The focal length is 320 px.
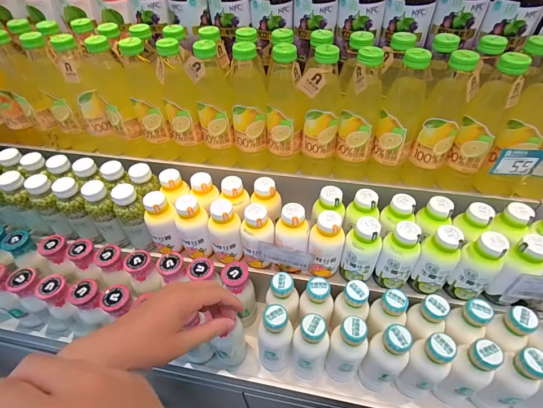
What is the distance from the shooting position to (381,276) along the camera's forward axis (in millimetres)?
577

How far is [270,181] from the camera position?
60.0 cm

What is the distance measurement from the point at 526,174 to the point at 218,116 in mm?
555

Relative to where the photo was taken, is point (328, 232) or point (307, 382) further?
point (307, 382)

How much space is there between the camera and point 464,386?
1.714ft

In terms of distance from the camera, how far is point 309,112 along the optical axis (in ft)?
1.807

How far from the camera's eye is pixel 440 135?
537 millimetres

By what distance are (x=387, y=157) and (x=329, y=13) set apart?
286mm

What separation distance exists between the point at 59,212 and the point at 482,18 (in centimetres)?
87.3

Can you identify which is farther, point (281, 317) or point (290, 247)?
point (290, 247)

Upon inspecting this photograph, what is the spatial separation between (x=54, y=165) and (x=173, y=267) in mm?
333

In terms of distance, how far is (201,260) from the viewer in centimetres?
59.1

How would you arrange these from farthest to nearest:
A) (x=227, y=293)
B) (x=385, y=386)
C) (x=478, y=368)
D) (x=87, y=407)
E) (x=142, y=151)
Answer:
(x=142, y=151) > (x=385, y=386) > (x=478, y=368) > (x=227, y=293) > (x=87, y=407)

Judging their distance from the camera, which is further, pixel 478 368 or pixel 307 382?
pixel 307 382

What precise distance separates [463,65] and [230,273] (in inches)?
19.57

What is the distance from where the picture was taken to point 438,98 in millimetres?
520

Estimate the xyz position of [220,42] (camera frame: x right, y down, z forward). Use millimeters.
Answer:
(-94, -295, 581)

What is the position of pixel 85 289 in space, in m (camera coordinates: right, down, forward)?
(-0.327, 0.150, 0.558)

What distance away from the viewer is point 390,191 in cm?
61.6

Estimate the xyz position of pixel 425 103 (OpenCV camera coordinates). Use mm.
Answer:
(257, -167, 530)

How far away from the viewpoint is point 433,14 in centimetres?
57.1

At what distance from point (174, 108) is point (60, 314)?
44.1 centimetres

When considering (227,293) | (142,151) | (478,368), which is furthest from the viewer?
(142,151)
